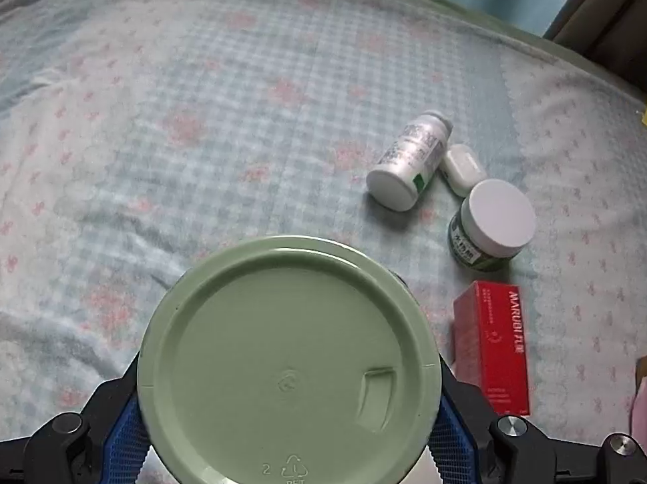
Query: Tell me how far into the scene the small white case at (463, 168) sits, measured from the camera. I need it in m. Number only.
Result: 0.382
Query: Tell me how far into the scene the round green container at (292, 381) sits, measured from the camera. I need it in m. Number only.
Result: 0.085
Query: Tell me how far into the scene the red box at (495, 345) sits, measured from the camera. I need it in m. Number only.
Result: 0.259
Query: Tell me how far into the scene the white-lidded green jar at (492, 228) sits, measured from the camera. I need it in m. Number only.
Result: 0.312
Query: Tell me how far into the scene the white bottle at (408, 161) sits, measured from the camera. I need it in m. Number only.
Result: 0.345
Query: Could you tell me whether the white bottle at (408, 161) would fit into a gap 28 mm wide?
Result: no
